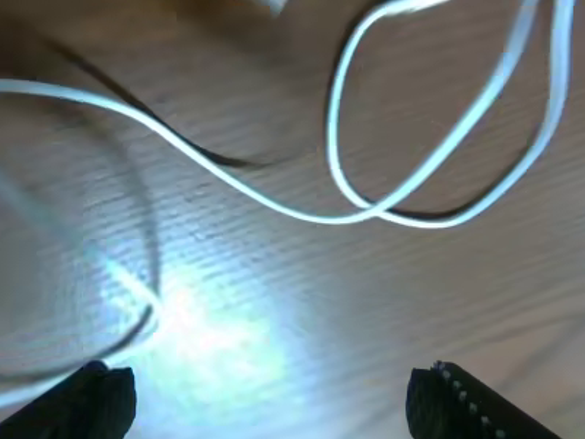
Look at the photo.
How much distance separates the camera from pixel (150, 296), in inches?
around 6.7 in

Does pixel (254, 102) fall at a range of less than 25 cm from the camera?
yes

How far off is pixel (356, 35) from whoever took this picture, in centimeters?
around 16.3 cm

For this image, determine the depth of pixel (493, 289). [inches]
around 8.9 in

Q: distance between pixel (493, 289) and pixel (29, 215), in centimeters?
around 19.8 cm

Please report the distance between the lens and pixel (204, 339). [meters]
around 0.184 m

